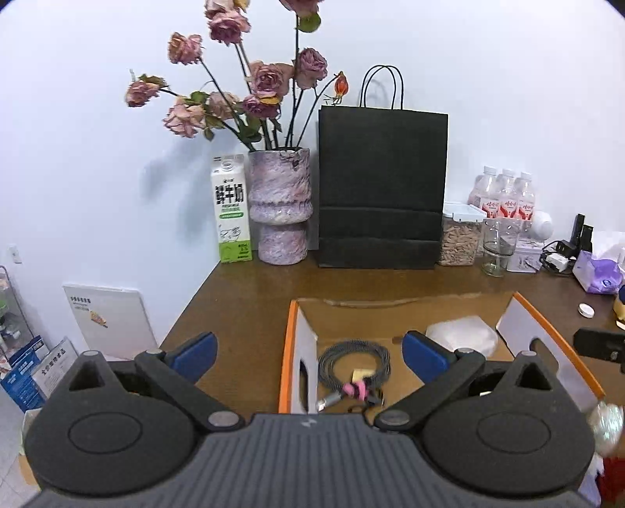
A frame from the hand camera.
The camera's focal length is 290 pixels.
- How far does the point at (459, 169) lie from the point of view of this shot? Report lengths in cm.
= 62.0
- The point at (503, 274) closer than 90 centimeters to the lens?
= Yep
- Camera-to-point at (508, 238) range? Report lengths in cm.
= 57.4
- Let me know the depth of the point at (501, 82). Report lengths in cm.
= 50.9
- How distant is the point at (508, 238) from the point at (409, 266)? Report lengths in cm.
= 26.7
